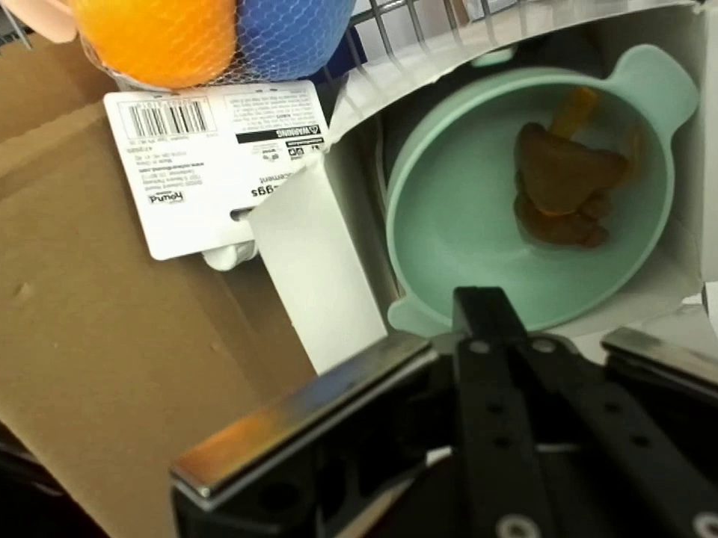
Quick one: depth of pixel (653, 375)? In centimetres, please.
11.2

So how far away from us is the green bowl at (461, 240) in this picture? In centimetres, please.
27.4

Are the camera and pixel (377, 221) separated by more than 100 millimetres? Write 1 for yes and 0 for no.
1

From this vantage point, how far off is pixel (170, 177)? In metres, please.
0.245

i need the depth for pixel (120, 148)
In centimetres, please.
23.9

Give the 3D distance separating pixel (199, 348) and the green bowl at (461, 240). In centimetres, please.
13.6

